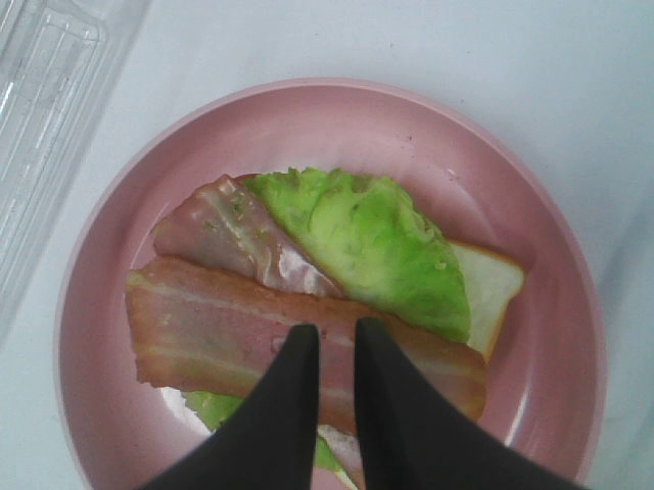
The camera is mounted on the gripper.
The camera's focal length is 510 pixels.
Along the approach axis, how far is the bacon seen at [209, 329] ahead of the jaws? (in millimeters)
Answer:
65 mm.
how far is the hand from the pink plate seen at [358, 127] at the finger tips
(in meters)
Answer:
0.120 m.
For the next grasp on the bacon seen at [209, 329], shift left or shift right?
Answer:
Left.
